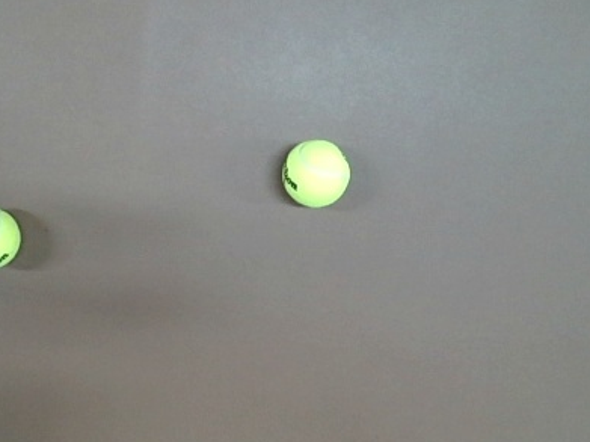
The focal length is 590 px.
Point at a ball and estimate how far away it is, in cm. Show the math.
Position in the image: (317, 166)
Endpoints: (282, 174), (349, 174)
Apparent size = 349 - 282 = 67 px
Actual size ~ 6.6 cm
Distance from the camera = focal length * actual size / apparent size = 590 * 6.6 / 67 = 58.1 cm
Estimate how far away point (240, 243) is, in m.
0.653
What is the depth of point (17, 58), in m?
0.612
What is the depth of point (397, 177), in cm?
63.2
